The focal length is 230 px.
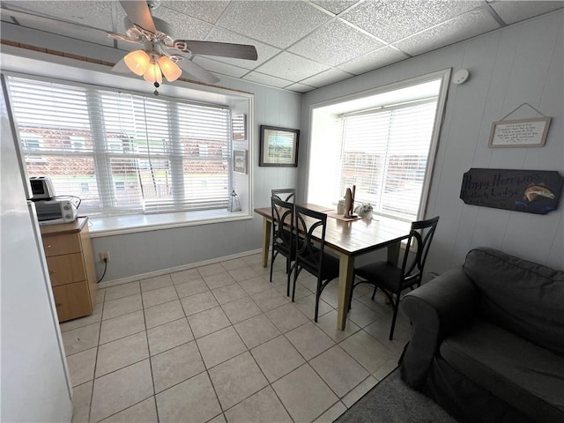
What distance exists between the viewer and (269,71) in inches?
101

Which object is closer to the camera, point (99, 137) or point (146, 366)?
point (146, 366)

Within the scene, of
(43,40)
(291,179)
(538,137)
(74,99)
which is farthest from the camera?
(291,179)

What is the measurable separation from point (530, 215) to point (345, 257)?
4.18ft

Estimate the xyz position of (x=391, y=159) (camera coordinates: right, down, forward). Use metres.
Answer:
(1.32, -0.62, 2.80)

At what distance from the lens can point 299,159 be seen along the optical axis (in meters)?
3.57

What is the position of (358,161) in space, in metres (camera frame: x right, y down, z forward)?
(1.06, -0.69, 3.23)

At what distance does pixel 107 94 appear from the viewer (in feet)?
8.32

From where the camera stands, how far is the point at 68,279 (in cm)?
193

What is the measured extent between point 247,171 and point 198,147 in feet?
2.43

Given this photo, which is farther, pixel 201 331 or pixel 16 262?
pixel 201 331

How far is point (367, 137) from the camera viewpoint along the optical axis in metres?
3.08

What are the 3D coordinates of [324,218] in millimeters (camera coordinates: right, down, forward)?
(336, 59, 1821)

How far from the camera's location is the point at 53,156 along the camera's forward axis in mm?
2400

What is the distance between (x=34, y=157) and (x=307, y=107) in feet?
10.4

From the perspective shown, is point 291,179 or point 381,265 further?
point 291,179

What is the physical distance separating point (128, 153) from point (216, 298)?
1.98 meters

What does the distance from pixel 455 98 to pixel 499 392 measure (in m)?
2.00

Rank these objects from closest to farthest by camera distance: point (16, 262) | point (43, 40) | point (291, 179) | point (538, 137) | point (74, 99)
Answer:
point (16, 262), point (538, 137), point (43, 40), point (74, 99), point (291, 179)

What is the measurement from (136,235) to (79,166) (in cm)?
97

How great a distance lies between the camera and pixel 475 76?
70.3 inches

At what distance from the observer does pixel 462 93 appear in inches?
73.2

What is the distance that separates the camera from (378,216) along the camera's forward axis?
2945 mm
